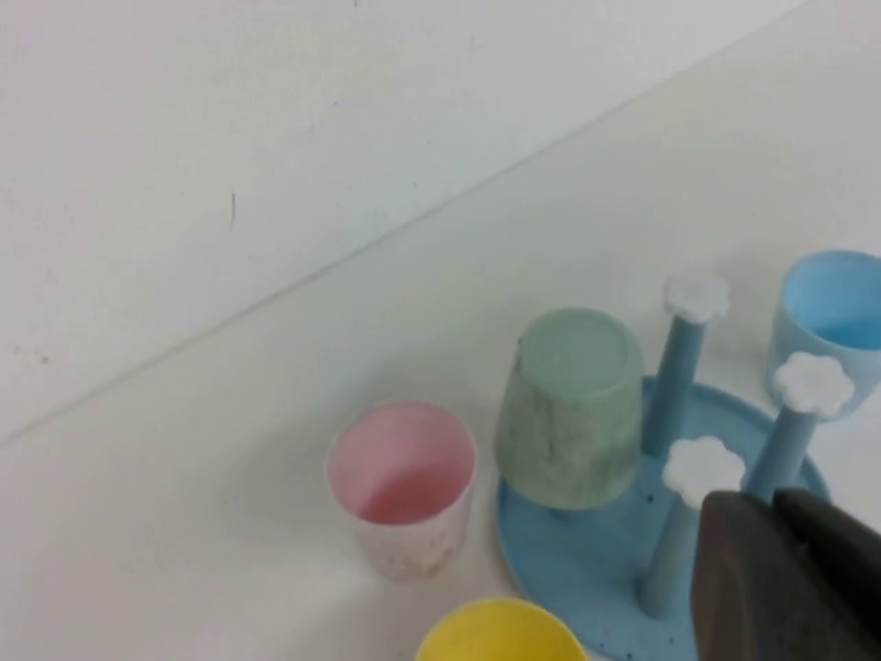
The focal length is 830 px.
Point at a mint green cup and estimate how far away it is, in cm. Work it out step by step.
Location: (570, 419)
Opposite edges: (563, 509), (575, 308)
Apparent size = √((575 − 563)² + (509 − 308)²) = 201 px
Actual size ≈ 10.0 cm
Distance = focal length × actual size ÷ apparent size = 830 × 10.0 ÷ 201 = 41.3 cm
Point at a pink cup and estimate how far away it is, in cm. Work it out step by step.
Location: (402, 467)
Opposite edges: (373, 408), (451, 560)
Apparent size = √((451 − 373)² + (560 − 408)²) = 171 px
Actual size ≈ 9.6 cm
Distance = focal length × actual size ÷ apparent size = 830 × 9.6 ÷ 171 = 46.6 cm
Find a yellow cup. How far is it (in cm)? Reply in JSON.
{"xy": [493, 630], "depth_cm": 38.9}
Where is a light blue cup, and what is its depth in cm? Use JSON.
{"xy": [828, 316], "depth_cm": 51.9}
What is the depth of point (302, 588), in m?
0.481
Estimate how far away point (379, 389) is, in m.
0.574
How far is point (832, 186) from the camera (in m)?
0.675
